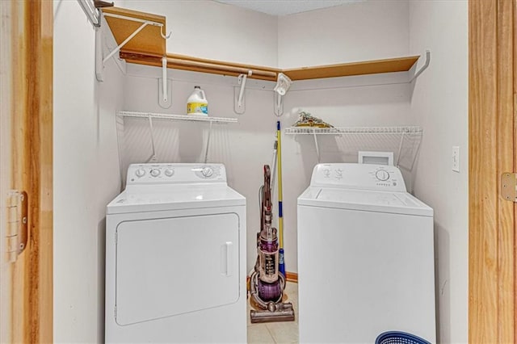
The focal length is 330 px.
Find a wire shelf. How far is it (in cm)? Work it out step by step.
Position in the image: (354, 130)
Edges: (284, 132), (420, 130)
Size in the image = sqrt((420 - 284)^2 + (132 - 130)^2) = 136 px
Actual size: about 89.9 cm
Distance from the camera = focal length * actual size / size in the image = 330 * 89.9 / 136 = 218.1 cm
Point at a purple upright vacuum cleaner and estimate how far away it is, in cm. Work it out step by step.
Position in the image: (267, 266)
Edges: (264, 165), (269, 321)
Size in the image = sqrt((269 - 264)^2 + (321 - 165)^2) = 156 px
Actual size: about 99.6 cm
Distance from the camera = focal length * actual size / size in the image = 330 * 99.6 / 156 = 210.7 cm
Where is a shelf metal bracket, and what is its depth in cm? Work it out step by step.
Position in the image: (118, 48)
Edges: (95, 58), (151, 20)
Size in the image = sqrt((151 - 95)^2 + (58 - 20)^2) = 68 px
Actual size: about 28.4 cm
Distance from the camera = focal length * actual size / size in the image = 330 * 28.4 / 68 = 137.8 cm
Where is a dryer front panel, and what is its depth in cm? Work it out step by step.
Position in the image: (175, 266)
Edges: (115, 287), (238, 244)
Size in the image = sqrt((238 - 115)^2 + (287 - 244)^2) = 130 px
Actual size: about 58.9 cm
Distance from the camera = focal length * actual size / size in the image = 330 * 58.9 / 130 = 149.5 cm
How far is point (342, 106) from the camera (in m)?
2.344
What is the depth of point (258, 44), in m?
2.422
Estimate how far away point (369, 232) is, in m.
1.524
